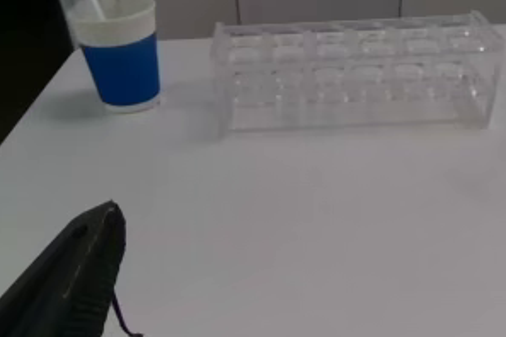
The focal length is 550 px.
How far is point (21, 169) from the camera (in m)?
0.468
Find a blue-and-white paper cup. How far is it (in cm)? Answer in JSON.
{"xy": [116, 39], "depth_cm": 48.2}
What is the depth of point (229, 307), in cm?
33.6
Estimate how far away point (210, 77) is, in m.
0.588
